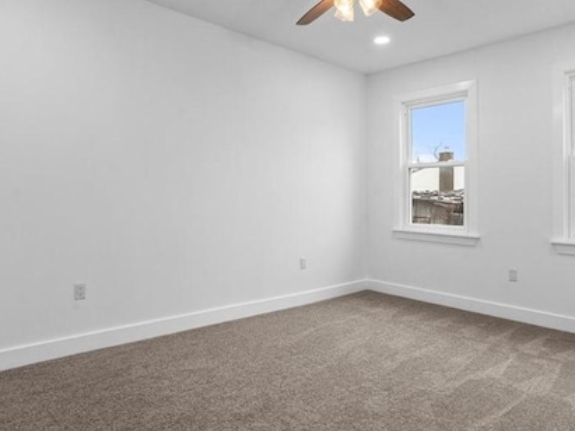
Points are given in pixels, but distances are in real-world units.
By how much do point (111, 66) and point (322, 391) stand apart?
2734 mm

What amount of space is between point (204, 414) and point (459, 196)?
3454 millimetres

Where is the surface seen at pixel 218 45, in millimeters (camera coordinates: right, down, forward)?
(-626, -1560, 3913)

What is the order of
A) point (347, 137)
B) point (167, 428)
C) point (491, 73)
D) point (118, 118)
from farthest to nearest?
point (347, 137) → point (491, 73) → point (118, 118) → point (167, 428)

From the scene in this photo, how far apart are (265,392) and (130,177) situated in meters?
1.90

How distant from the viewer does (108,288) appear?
3.35 meters

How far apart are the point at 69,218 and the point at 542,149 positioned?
13.0 feet

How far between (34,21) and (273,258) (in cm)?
280

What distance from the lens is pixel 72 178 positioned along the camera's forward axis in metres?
3.14

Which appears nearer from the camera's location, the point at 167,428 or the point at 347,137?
the point at 167,428

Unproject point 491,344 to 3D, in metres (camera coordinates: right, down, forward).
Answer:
(1.58, 1.00, 3.41)

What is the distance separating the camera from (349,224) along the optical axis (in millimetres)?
5234

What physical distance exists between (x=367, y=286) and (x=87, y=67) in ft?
12.6

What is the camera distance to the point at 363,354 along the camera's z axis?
3.22 meters

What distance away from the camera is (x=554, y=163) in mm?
3785

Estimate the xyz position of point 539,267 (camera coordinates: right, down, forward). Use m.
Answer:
(2.28, 0.47, 3.93)

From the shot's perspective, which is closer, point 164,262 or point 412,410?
point 412,410

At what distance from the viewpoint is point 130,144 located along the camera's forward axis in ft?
11.2

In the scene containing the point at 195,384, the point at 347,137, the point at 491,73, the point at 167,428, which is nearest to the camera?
the point at 167,428

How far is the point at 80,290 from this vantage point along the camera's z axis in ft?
10.6

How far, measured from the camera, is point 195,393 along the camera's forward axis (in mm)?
2598

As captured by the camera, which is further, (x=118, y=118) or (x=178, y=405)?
(x=118, y=118)

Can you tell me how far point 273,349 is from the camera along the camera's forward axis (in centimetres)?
333
